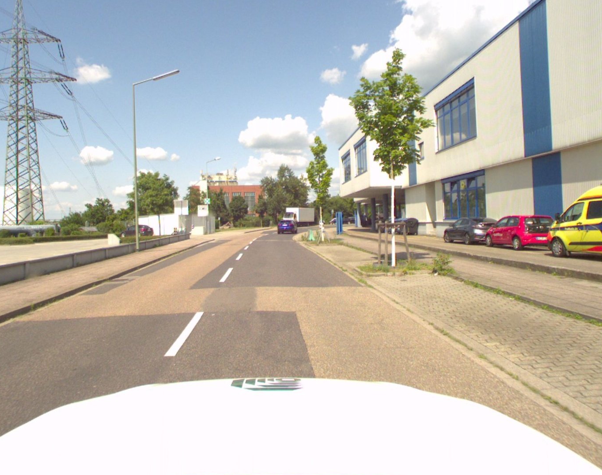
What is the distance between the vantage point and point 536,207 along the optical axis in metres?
21.0

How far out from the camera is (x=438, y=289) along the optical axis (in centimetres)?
910

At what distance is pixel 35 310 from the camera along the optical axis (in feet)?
23.5

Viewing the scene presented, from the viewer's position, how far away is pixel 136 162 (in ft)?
67.8

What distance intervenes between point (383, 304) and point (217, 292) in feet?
10.9

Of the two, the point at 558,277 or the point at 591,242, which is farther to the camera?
the point at 591,242

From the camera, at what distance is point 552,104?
18751 millimetres

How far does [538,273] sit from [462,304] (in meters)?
3.80

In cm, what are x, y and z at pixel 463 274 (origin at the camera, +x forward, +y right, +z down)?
(1046, 372, 83)

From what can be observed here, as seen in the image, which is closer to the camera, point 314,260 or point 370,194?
point 314,260

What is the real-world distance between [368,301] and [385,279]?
3016 mm

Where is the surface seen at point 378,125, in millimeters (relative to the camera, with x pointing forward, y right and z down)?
(12865, 2232, -3291)

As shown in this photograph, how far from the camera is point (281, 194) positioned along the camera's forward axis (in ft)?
261

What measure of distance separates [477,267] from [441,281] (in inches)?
84.2

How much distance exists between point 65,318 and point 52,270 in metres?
7.13

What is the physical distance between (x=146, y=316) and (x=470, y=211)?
81.2ft

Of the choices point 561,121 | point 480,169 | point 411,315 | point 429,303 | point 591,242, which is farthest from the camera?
point 480,169

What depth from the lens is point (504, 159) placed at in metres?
22.7

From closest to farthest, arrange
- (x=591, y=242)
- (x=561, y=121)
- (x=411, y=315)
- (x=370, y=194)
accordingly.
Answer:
(x=411, y=315) < (x=591, y=242) < (x=561, y=121) < (x=370, y=194)

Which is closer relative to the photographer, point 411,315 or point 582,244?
point 411,315

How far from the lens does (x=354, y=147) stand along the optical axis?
46.6 meters

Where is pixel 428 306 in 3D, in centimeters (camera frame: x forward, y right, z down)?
(747, 207, 112)

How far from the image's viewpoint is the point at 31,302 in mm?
7966
